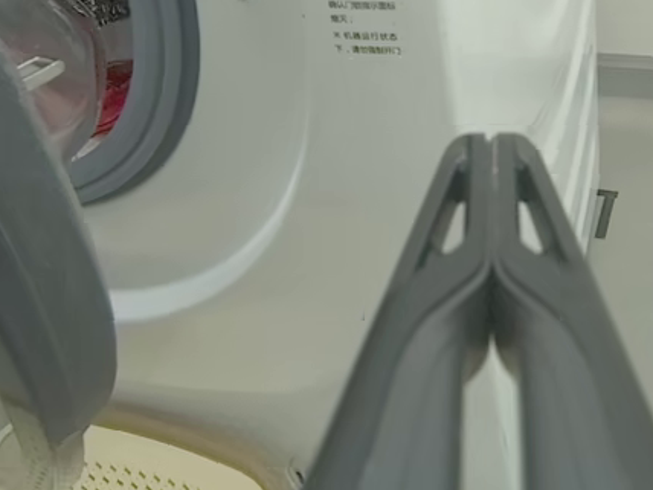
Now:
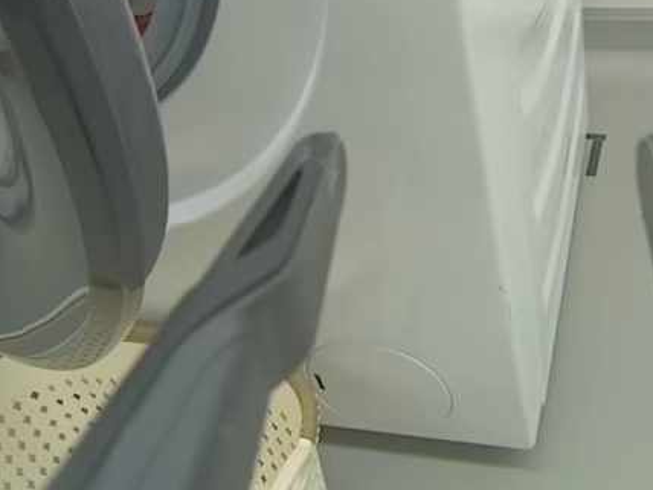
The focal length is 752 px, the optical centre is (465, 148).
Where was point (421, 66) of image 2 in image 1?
[412, 180]
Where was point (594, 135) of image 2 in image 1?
[606, 191]
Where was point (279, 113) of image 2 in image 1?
[260, 212]
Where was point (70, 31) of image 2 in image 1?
out of view
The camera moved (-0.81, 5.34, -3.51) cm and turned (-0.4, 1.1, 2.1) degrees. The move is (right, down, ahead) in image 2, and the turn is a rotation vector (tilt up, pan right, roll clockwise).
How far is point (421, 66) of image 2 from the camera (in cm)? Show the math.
Match in image 1: (412, 180)
Lens distortion: small
With the camera's turn undone = (412, 180) rotated by (0.4, -1.1, -2.1) degrees = (399, 177)
Parallax in y = 177 − 66 = 111 px
Pixels from centre = 177 − 148 = 29 px
Depth = (focal length × move down − pixels from centre × move ahead) ÷ parallax = (752 × 5.34 − 29 × (-3.51)) ÷ 111 = (4015.68 − (-101.79)) ÷ 111 = 4117.47 ÷ 111 = 37.1 cm
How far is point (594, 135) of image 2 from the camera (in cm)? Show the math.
Match in image 1: (606, 191)
Lens distortion: small
With the camera's turn undone = (606, 191) rotated by (0.4, -1.1, -2.1) degrees = (592, 181)
Parallax in y = 181 − 135 = 46 px
Pixels from centre = 181 − 148 = 33 px
Depth = (focal length × move down − pixels from centre × move ahead) ÷ parallax = (752 × 5.34 − 33 × (-3.51)) ÷ 46 = (4015.68 − (-115.83)) ÷ 46 = 4131.51 ÷ 46 = 89.8 cm
